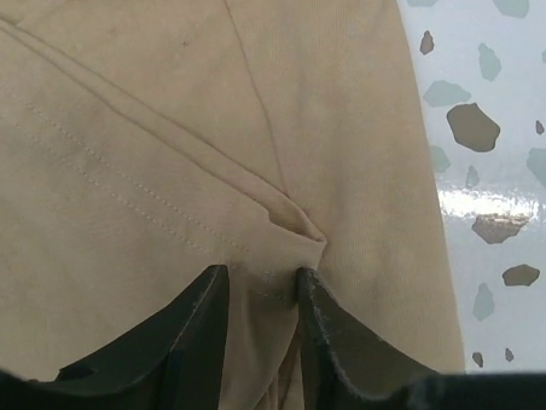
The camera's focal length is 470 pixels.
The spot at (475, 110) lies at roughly 17.2 centimetres from the camera.
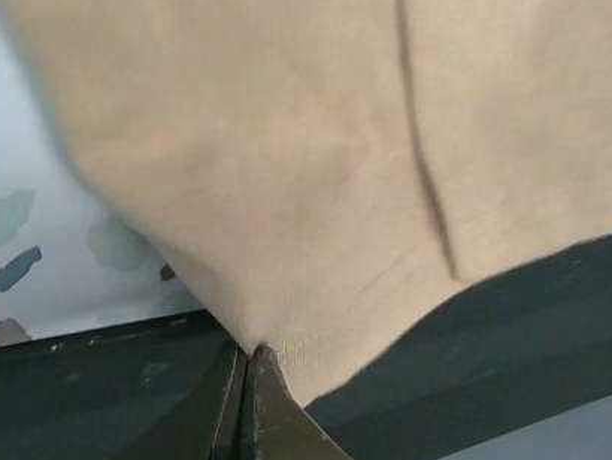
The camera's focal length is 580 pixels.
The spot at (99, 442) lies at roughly 17.9 centimetres from the camera.
